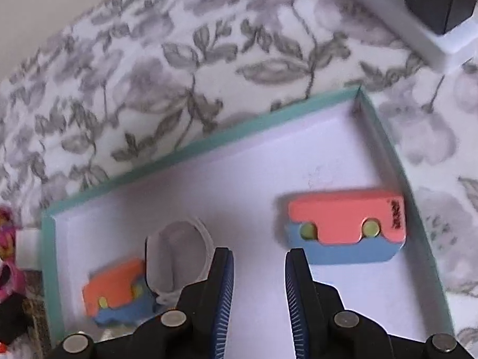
The distance between the lens and the orange-and-blue toy at [338, 227] is 7.2 in.
The estimated width of the orange-and-blue toy at [338, 227] is 1.7 in.
